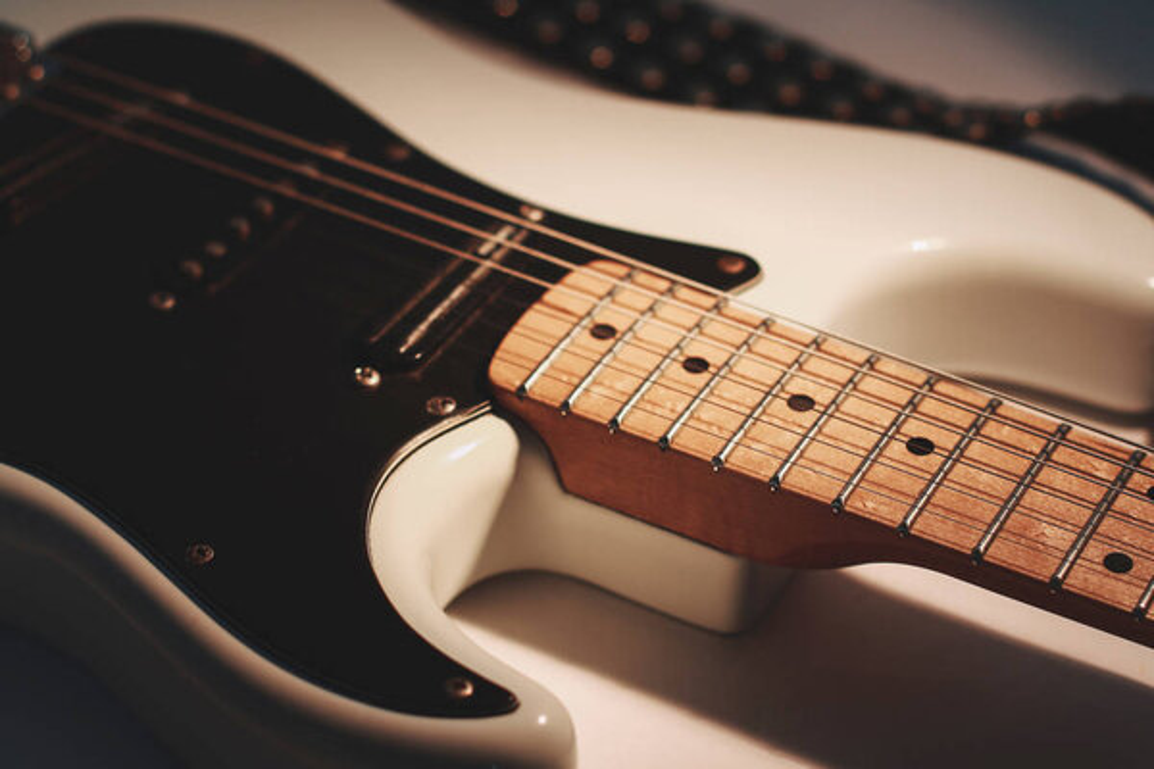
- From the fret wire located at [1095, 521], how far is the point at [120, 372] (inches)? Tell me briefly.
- Between the fret wire located at [1095, 521] and the point at [120, 372], the distance is 9.8 in.
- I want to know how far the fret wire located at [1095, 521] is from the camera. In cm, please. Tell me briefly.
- The range from the camera to the fret wire located at [1095, 521] is 40.5 cm.
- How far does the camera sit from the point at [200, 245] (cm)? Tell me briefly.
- Relative to the camera, the point at [200, 245] sits at a depth of 50.4 cm.
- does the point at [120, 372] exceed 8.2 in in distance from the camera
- yes
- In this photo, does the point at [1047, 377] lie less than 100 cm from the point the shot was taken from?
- yes
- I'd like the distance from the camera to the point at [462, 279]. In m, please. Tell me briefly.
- Seen from the camera, the point at [462, 279] lies at a depth of 0.487 m.
